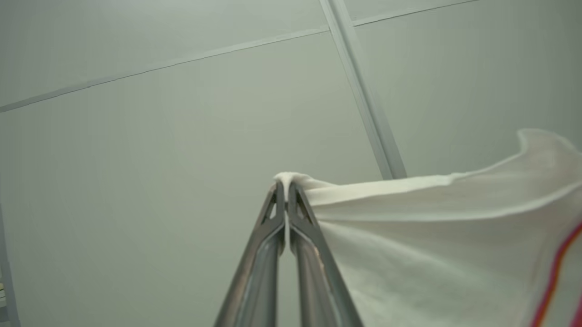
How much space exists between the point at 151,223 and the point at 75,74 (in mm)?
457

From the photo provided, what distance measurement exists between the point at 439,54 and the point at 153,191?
2.918 ft

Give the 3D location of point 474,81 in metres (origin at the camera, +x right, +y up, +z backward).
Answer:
(0.553, 0.280, -0.647)

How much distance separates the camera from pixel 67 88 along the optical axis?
1.838ft

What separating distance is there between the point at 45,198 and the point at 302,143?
659mm

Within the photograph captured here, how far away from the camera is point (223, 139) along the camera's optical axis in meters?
0.577

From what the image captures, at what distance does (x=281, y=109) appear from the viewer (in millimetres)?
598

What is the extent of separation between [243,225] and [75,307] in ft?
1.436

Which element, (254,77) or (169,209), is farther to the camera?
(254,77)

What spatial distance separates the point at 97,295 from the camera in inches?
19.67

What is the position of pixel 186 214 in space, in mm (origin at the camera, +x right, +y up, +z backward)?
(-260, -100, -545)

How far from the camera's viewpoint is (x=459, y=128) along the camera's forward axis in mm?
626

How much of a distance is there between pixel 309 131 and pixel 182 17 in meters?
0.483

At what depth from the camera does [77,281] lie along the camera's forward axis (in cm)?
49.9

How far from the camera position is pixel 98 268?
509 mm

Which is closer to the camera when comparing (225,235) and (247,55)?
(225,235)

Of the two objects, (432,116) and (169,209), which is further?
(432,116)

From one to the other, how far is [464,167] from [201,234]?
726mm

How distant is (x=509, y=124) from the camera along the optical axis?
0.636 metres

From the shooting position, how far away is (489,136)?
62.8cm

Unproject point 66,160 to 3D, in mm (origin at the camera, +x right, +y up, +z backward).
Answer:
(-570, 34, -535)
